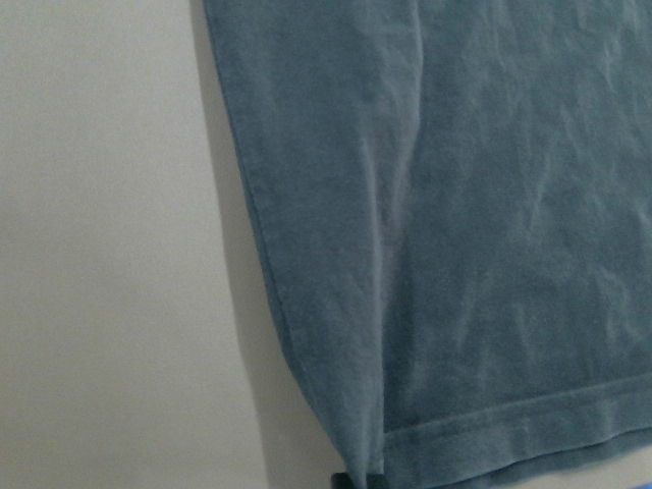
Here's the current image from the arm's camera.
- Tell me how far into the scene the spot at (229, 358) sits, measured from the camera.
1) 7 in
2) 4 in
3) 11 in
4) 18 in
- 1
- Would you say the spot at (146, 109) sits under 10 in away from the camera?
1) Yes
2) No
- 1
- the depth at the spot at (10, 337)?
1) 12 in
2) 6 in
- 2
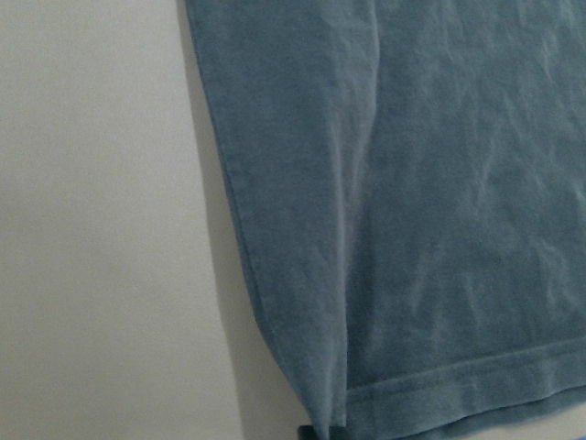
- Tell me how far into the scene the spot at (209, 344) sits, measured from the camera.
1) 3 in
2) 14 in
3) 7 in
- 3
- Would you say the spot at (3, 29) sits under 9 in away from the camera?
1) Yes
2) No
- 1
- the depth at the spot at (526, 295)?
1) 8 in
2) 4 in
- 1
